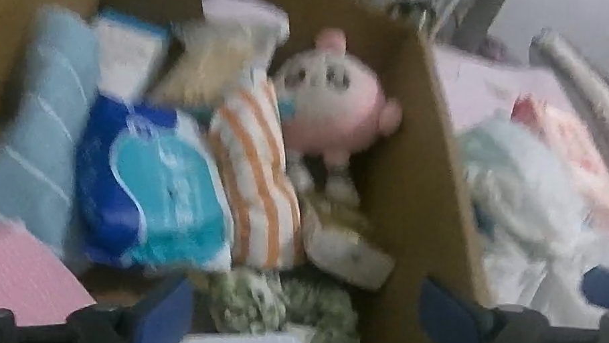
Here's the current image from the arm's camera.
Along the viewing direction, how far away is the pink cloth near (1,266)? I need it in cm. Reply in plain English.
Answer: The camera is separated from the pink cloth near (1,266) by 18.7 cm.
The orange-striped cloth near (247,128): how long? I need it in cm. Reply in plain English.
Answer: The true length of the orange-striped cloth near (247,128), not its pixel size, is 11.4 cm.
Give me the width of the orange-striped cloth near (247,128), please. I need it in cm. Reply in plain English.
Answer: To fit around the orange-striped cloth near (247,128), the fingers should spread 3.9 cm.
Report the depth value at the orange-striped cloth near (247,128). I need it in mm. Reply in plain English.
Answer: The depth of the orange-striped cloth near (247,128) is 305 mm.
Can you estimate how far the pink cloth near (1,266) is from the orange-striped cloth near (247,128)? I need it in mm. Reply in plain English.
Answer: Measured point to point, the orange-striped cloth near (247,128) and the pink cloth near (1,266) are 166 mm apart.
